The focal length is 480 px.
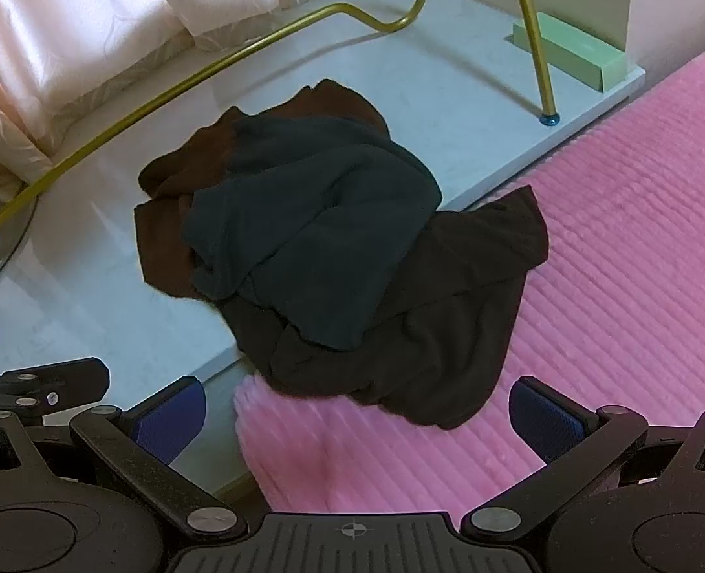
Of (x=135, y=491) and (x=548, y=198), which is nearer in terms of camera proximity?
(x=135, y=491)

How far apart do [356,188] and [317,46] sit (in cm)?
37.2

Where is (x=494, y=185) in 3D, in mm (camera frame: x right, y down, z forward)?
(159, -111, 516)

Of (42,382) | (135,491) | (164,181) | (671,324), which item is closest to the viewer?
(135,491)

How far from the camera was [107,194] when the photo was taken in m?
0.660

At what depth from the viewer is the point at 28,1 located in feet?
1.599

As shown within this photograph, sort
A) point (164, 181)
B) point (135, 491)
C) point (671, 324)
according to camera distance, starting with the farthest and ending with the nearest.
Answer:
point (164, 181), point (671, 324), point (135, 491)

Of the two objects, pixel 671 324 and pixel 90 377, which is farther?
pixel 671 324

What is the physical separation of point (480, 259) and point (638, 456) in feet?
1.213

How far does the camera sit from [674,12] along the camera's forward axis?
471mm

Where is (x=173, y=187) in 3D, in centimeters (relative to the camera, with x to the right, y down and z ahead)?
(-22.9, -12.4, 57.8)

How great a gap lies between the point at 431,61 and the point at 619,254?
37.3 centimetres

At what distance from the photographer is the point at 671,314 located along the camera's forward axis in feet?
1.246

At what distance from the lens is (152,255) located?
0.549m

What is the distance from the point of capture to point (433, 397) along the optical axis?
0.410m

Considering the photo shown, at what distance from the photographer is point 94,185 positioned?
68.2 centimetres

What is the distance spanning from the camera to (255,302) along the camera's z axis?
0.458 metres

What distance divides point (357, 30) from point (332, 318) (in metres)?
0.518

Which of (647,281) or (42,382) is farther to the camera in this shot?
(647,281)

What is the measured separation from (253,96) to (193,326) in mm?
377

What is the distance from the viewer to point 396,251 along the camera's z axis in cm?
43.1

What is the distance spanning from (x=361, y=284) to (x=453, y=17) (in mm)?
493

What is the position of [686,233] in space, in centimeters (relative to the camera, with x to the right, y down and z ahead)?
(34.1, -5.0, 40.5)
